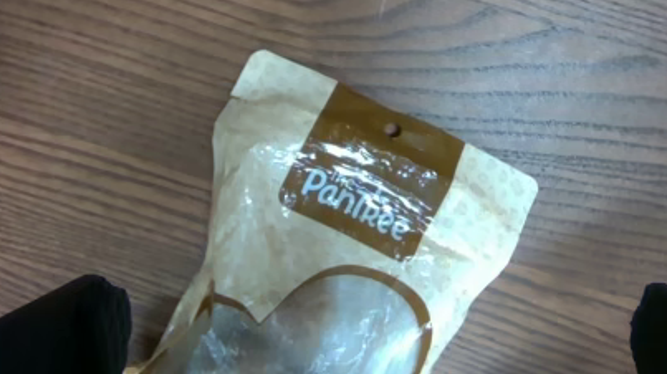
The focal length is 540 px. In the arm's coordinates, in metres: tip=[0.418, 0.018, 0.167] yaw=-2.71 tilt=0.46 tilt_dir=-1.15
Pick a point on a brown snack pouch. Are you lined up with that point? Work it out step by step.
Brown snack pouch: pixel (369, 214)
Where the gripper would land: (370, 192)
Gap right in the picture ≈ -0.001 m
Gap up in the picture ≈ -0.009 m
Picture right, in the arm's axes = (cos(yaw), sin(yaw)) = (cos(-2.71), sin(-2.71)) = (-0.908, -0.418)
Picture up, in the arm's axes = (-sin(yaw), cos(yaw)) = (0.418, -0.908)
Move = gap right × picture right + gap up × picture up = -0.001 × (-0.908, -0.418) + (-0.009) × (0.418, -0.908) = (-0.003, 0.009) m
Target = tip + move = (0.418, 0.018) + (-0.003, 0.009) = (0.415, 0.027) m
Distance to move = √((-0.003)² + 0.009²) = 0.009 m
Lined up (within 0.02 m)? 0.009 < 0.02, so yes
